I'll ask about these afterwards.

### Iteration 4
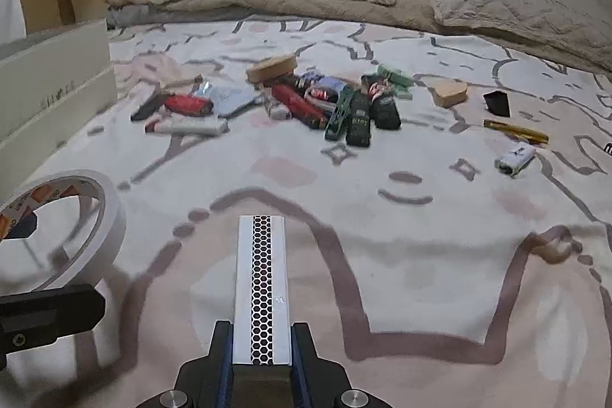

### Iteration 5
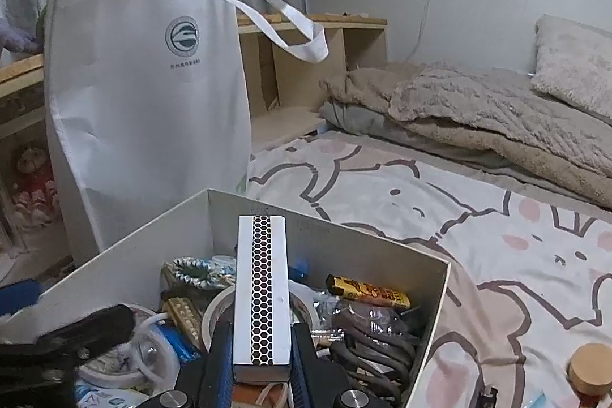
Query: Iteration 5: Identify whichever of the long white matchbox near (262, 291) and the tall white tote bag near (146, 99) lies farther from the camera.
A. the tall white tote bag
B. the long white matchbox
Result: A
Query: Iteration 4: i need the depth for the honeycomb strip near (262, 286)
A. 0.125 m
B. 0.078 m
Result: A
